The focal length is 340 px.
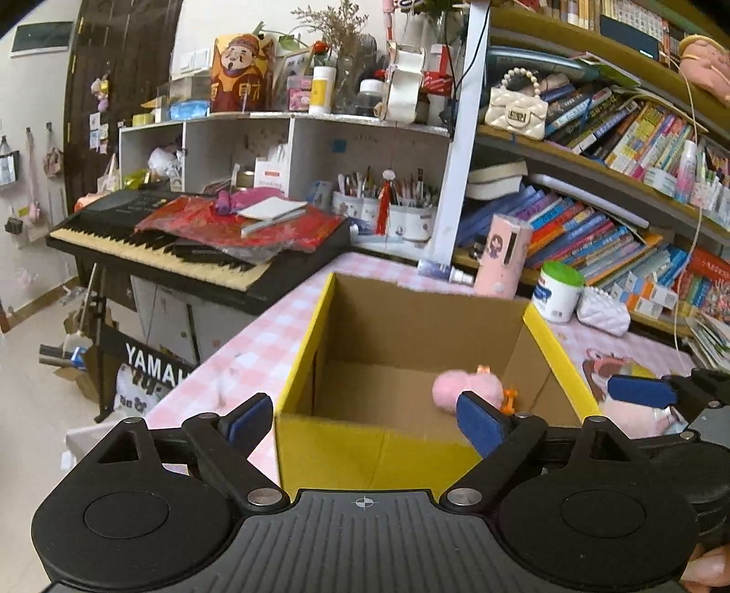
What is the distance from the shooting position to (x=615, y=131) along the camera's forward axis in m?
0.518

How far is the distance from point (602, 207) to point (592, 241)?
0.087 meters

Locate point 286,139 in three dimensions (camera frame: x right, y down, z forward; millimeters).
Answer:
(-256, -561, 968)

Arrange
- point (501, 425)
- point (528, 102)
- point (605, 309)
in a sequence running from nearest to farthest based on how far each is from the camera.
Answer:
1. point (501, 425)
2. point (528, 102)
3. point (605, 309)

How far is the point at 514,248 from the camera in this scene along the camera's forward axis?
0.562 m

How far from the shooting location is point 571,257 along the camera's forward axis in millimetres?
680

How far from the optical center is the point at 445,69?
23.76 inches

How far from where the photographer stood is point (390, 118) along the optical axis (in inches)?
22.02

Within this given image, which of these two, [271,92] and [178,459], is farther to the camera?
[271,92]

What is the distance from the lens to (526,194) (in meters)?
0.663

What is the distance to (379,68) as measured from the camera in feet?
2.304

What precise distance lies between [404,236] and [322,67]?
48.9 centimetres

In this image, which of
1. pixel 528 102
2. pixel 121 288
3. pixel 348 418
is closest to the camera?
pixel 348 418

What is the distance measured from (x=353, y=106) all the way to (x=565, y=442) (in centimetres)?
85.1

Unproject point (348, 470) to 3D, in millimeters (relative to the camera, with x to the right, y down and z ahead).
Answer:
(-12, 101, 204)

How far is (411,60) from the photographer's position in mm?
497

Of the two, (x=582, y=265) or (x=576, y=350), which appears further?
(x=582, y=265)

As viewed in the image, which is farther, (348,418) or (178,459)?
(348,418)

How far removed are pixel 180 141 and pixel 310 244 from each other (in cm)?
85.9

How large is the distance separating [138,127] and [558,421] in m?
1.339

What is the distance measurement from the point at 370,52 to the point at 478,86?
0.345m

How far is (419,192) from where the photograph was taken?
85.5 centimetres

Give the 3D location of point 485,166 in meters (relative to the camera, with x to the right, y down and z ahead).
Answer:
(0.267, -0.332, 0.678)
